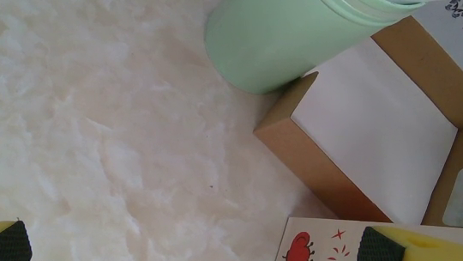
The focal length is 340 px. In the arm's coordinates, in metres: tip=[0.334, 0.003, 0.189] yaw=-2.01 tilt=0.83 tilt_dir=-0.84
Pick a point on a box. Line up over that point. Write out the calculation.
Box: pixel (407, 44)
Where the gripper would land: (99, 228)
Error right in the picture ≈ 0.315 m
Error up in the picture ≈ 0.197 m
Picture right, in the arm's axes = (cos(yaw), sin(yaw)) = (cos(-2.01), sin(-2.01)) = (-0.425, -0.905)
Picture up, in the arm's axes = (-sin(yaw), cos(yaw)) = (0.905, -0.425)
Move = error right × picture right + error up × picture up = 0.315 × (-0.425, -0.905) + 0.197 × (0.905, -0.425) = (0.044, -0.369) m
Goal = tip + move = (0.334, 0.003) + (0.044, -0.369) = (0.378, -0.366) m
Length of the move = √(0.044² + (-0.369)²) = 0.372 m
Lined up before the move (within 0.02 m)? 0.372 ≥ 0.02, so no
